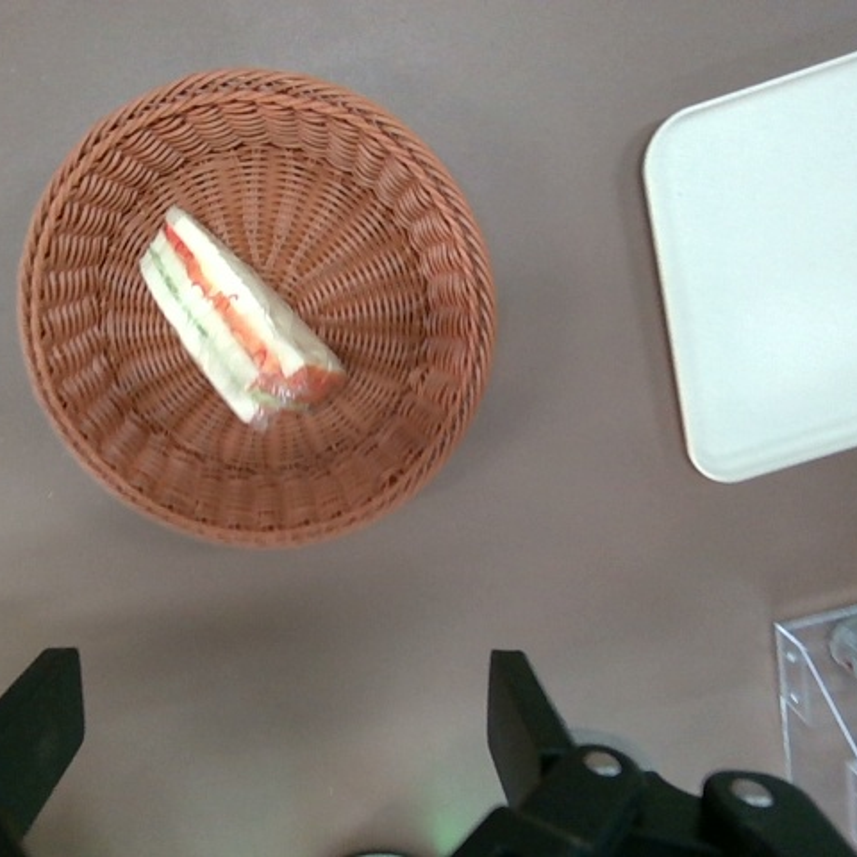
Suppose the sandwich gets bumped leftward in the photo. Does that move it toward the centre?
no

Turn this picture through a full turn: is the sandwich then on the right or left of it?
left

